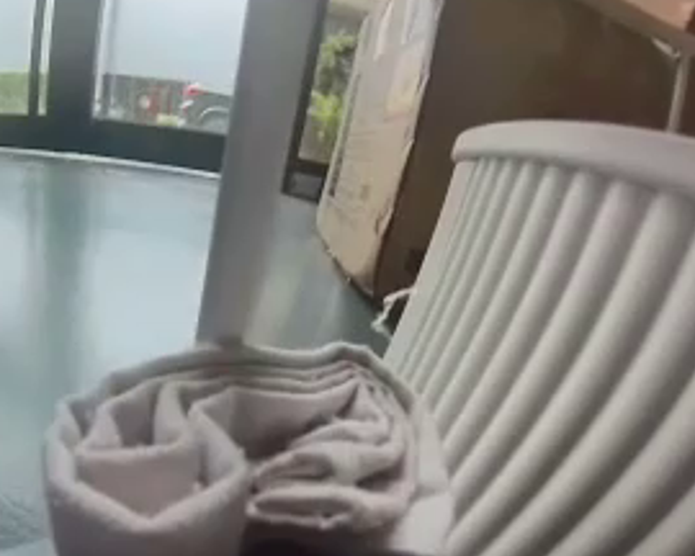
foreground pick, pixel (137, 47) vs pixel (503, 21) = pixel (503, 21)
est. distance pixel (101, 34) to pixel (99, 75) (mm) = 155
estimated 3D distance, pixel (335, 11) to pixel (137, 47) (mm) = 711
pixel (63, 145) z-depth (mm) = 1220
